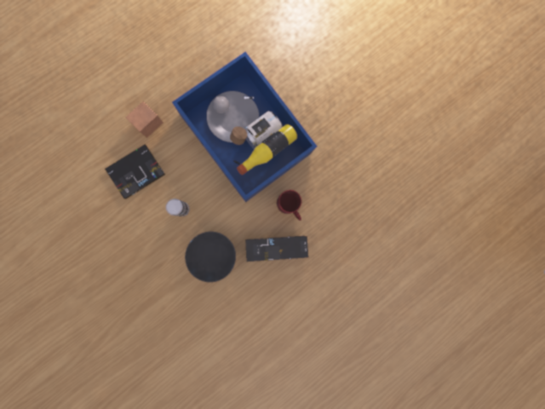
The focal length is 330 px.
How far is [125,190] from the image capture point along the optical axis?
115.1 centimetres

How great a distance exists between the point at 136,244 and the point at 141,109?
0.462m

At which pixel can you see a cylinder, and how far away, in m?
[238, 135], 1.088 m

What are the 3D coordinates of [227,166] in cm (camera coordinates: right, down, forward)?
(-16.2, -13.7, 120.0)

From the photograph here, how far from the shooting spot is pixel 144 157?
1.163 metres

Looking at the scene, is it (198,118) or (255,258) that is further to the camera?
(198,118)

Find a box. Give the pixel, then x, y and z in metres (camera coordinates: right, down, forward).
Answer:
(277, 248), at (0.016, 0.149, 1.127)

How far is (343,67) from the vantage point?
49.55 inches

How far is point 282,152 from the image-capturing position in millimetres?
1217

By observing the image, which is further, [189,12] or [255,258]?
[189,12]

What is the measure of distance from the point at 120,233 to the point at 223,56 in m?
0.739

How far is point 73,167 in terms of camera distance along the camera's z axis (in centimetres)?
116.4

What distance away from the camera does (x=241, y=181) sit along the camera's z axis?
1.200 m

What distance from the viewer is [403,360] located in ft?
3.939

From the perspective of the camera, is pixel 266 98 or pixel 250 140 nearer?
pixel 250 140

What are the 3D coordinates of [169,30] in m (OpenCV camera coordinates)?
(-0.378, -0.641, 1.221)

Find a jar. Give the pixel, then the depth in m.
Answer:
[262,129], 1.115 m

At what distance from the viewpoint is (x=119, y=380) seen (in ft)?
3.701

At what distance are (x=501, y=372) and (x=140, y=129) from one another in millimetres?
1556

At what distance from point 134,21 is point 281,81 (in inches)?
22.80

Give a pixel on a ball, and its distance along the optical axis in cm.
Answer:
(220, 104), 114.8 cm
